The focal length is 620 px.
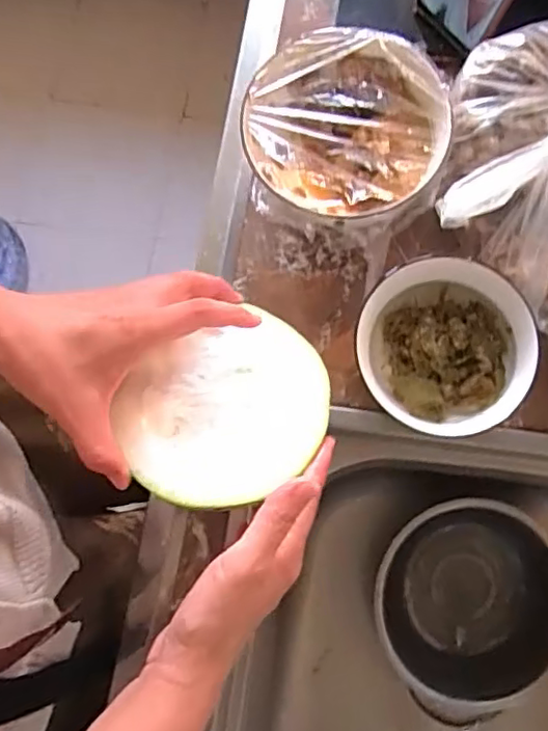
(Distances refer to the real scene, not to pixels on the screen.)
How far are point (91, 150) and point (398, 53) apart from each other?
1.27 meters

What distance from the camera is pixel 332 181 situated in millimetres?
428

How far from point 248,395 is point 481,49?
1.018 ft

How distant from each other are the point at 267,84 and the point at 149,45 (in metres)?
1.25

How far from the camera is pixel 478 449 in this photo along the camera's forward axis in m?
0.46

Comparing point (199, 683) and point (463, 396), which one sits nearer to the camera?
point (199, 683)

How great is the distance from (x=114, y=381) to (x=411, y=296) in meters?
0.22

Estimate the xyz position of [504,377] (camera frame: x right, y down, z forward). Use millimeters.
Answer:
(171, 7, 433)

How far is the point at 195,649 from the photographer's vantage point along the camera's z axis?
1.049 feet

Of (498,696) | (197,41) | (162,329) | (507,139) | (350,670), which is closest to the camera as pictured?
(162,329)

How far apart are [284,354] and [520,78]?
0.853 ft

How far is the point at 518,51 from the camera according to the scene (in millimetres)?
418

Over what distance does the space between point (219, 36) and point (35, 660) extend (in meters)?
1.46

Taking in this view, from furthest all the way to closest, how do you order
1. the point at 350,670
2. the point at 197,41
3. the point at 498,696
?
1. the point at 197,41
2. the point at 350,670
3. the point at 498,696

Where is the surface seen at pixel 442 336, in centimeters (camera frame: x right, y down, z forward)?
(12.5, -2.2, 43.5)

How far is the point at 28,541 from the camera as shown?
1.254 feet

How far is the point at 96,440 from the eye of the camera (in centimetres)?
37.8

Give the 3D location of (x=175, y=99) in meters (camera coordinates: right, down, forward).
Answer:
(-0.219, -0.638, 1.484)

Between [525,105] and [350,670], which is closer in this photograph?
[525,105]

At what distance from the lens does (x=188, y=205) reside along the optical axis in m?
1.63

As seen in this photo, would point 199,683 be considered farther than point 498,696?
No

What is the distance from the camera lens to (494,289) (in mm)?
422

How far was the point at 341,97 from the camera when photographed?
433 mm
